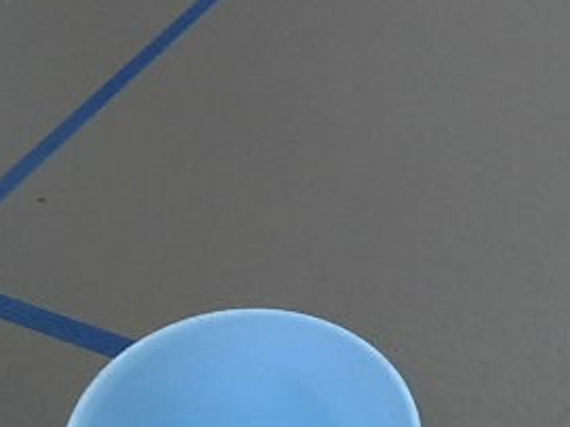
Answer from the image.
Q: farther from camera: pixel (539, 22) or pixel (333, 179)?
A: pixel (539, 22)
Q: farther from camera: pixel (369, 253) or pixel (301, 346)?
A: pixel (369, 253)
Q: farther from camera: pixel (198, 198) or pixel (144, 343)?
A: pixel (198, 198)
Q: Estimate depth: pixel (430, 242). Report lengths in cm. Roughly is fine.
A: 36 centimeters
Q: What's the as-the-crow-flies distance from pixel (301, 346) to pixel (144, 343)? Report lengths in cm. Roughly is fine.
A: 4 centimeters
